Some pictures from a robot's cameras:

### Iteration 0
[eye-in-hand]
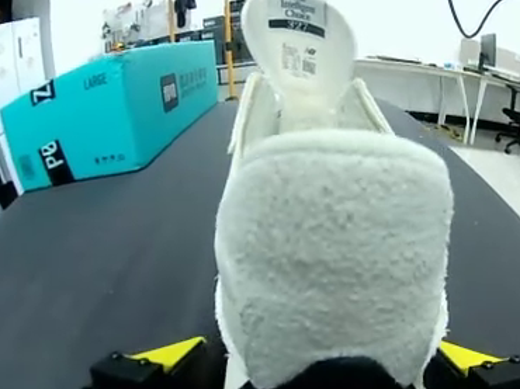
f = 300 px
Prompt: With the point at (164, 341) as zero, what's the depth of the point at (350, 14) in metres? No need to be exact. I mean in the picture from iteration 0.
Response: 2.40


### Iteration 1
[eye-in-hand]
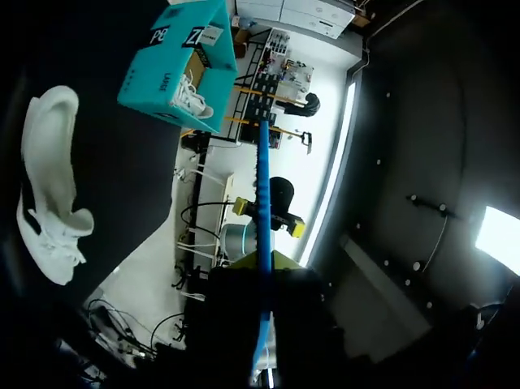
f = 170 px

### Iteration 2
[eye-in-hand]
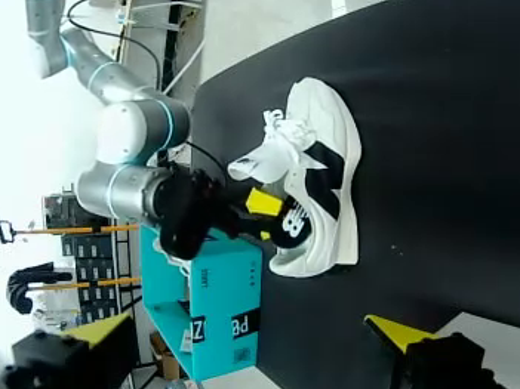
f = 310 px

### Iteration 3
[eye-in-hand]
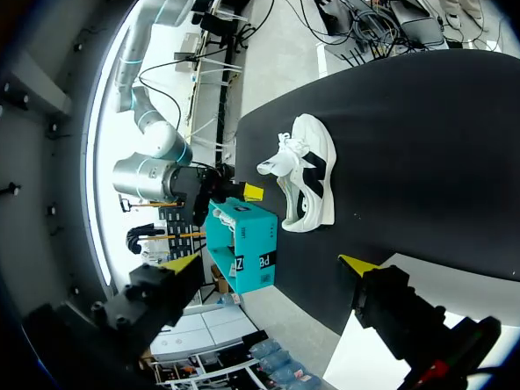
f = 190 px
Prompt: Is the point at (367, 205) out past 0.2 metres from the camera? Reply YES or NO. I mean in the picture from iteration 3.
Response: YES

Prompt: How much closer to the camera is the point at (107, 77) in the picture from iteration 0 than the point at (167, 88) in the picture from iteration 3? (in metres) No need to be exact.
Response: 2.35

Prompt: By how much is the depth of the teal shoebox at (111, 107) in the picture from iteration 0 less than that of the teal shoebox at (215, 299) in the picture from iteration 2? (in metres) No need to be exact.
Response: 0.24

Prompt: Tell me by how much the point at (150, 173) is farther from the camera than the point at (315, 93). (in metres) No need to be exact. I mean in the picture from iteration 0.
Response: 0.20

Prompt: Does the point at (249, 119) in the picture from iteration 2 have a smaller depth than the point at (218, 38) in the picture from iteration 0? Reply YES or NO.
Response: YES

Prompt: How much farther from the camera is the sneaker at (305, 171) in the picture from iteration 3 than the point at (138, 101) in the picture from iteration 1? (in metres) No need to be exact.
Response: 0.16

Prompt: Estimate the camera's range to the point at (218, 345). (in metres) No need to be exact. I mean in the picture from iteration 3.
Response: 2.12

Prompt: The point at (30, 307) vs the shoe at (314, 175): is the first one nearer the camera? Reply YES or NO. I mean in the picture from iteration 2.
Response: NO

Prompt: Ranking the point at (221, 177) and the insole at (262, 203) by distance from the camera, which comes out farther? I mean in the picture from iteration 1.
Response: point at (221, 177)

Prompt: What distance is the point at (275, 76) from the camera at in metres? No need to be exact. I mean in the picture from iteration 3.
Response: 1.85

